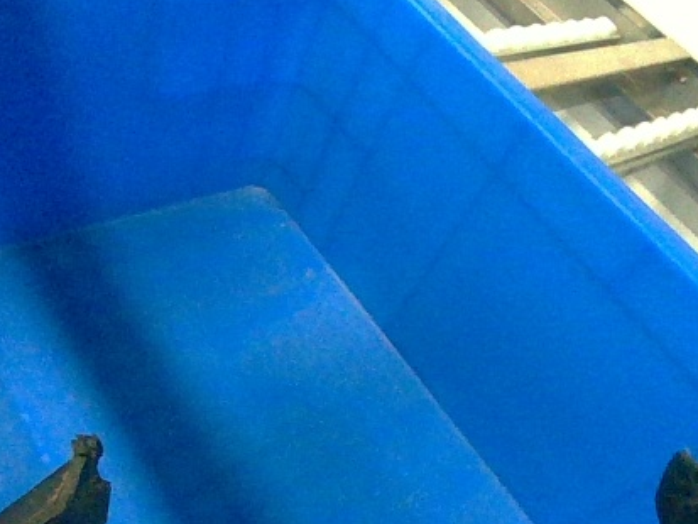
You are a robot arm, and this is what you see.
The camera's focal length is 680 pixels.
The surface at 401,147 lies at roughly 335 mm from the camera.
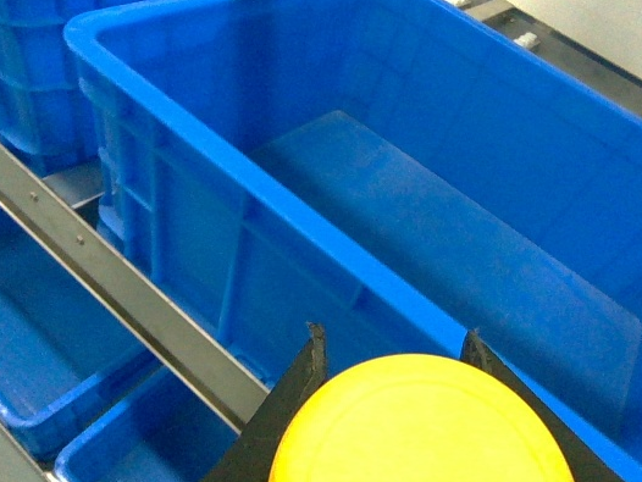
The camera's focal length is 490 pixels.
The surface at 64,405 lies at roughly 656 mm from the camera.
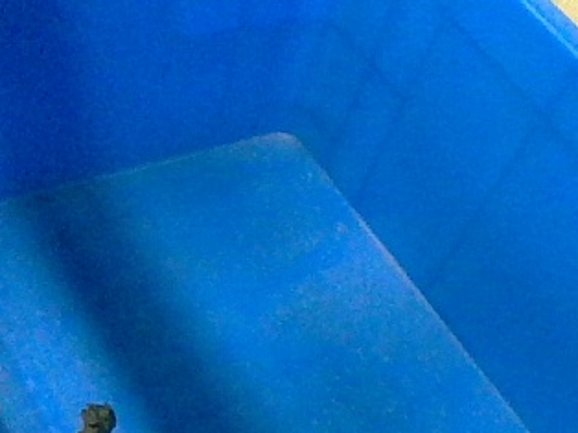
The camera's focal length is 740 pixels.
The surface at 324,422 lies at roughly 325 mm from the camera.
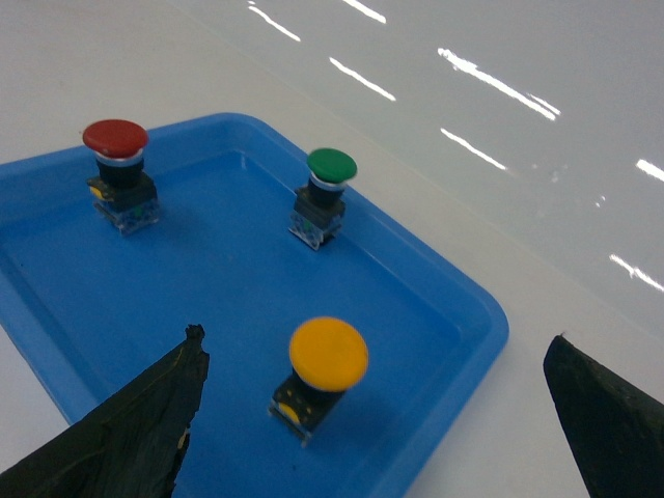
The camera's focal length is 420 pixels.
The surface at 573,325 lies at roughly 377 mm from the camera.
